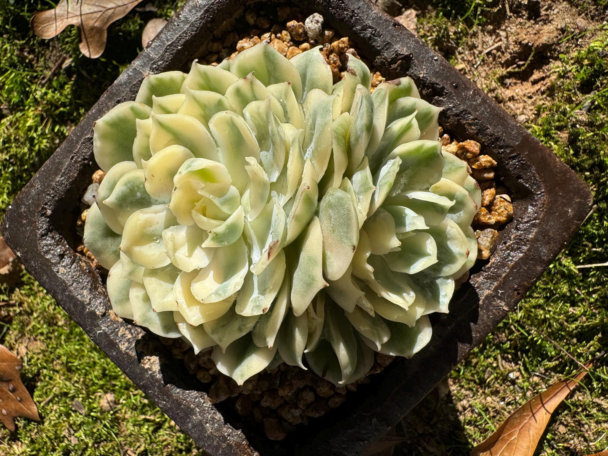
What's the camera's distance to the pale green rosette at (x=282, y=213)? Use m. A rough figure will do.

0.20 m

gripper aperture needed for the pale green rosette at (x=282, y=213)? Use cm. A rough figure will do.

10 cm

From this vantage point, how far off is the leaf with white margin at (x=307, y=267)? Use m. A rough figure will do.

0.20 m

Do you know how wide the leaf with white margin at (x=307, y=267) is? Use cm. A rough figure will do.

1 cm

